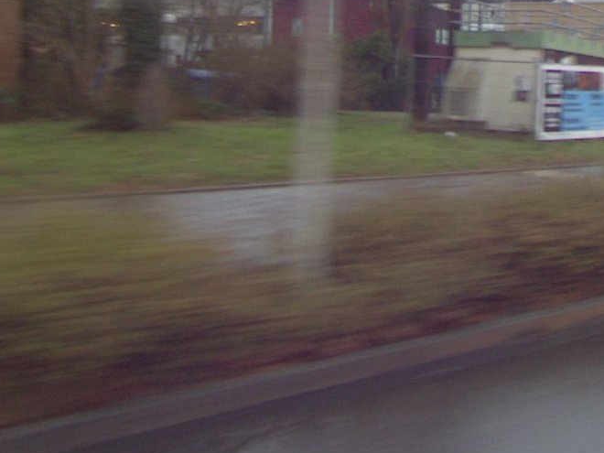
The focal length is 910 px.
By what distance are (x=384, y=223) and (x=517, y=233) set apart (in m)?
0.97

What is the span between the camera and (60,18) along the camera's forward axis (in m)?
28.1

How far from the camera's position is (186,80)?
25.2 meters

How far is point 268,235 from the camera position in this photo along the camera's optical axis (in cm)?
611

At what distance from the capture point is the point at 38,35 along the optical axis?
24.6m

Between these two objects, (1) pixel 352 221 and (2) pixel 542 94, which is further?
(2) pixel 542 94

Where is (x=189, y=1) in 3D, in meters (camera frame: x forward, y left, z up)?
(23.23, 2.77, 5.43)

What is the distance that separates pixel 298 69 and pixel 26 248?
24.9 m

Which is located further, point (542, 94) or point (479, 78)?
point (479, 78)

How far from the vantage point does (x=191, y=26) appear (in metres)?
25.9

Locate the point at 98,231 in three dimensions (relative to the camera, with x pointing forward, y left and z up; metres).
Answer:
(4.98, 1.02, -0.01)

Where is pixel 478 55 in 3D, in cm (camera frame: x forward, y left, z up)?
(2257, -446, 414)

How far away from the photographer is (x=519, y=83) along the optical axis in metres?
20.4

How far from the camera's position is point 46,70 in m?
24.3

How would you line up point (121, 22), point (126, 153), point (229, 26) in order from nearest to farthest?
point (126, 153), point (121, 22), point (229, 26)

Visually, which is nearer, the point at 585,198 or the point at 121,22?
the point at 585,198

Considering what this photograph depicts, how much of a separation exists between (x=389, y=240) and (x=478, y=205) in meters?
0.95

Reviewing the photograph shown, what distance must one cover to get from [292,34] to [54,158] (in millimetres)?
18692

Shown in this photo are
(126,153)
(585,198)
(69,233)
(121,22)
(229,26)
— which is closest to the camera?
(69,233)

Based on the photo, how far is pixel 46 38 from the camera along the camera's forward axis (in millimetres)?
24537

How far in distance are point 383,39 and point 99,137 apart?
33294 millimetres

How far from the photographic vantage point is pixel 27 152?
14.5m

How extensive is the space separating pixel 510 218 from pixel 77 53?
21093 millimetres
